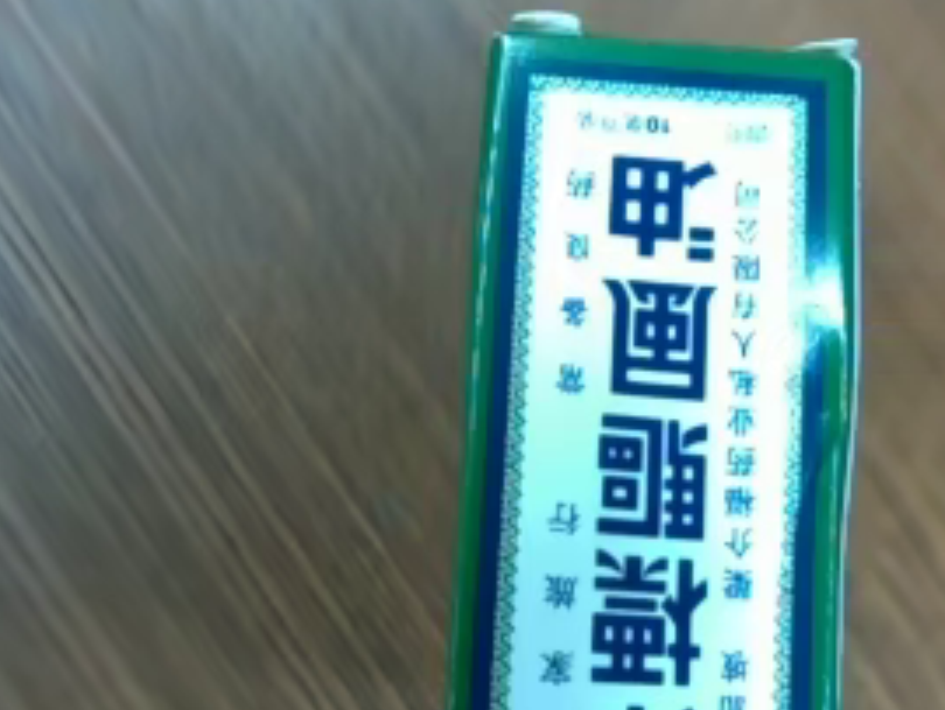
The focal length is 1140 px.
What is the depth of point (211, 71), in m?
0.143
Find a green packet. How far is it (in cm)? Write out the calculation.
Pixel: (642, 704)
Edge pixels: (463, 514), (845, 523)
Span in the image = √((845 − 463)² + (523 − 514)²) = 382 px
Actual span ≈ 2.8 cm
Depth = focal length × actual span ÷ span in the image = 1140 × 2.8 ÷ 382 = 8.4 cm
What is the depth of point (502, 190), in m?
0.086
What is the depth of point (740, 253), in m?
0.086
